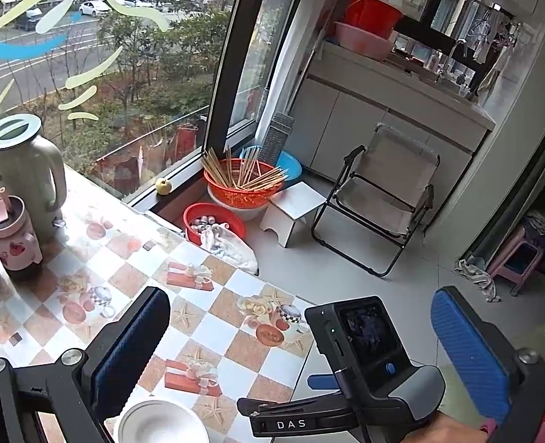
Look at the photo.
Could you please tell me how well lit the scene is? Brightly lit by daylight
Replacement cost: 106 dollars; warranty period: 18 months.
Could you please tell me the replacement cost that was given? The replacement cost given is 106 dollars.
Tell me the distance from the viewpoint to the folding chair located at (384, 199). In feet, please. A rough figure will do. About 5 feet
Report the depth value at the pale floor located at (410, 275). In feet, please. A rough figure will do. About 5 feet
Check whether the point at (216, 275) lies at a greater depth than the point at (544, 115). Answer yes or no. No
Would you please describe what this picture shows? A gripper is held over a patterned tabletop beside a large window, with a folding chair, baskets and a counter in the room beyond.
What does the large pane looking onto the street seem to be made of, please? Clear glass
